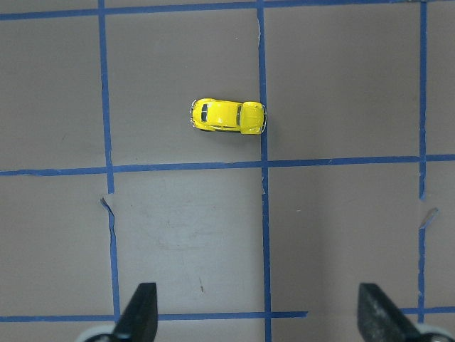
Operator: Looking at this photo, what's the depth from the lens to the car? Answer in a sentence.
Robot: The car is at a depth of 46.5 centimeters.
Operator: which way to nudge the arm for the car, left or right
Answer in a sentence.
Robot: In the photo, the car is found to the left of the gripper.
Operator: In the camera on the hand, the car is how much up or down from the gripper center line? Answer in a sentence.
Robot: To bring the jaws onto the car vertically in the wrist view, the gripper should travel 10.2 centimeters up.
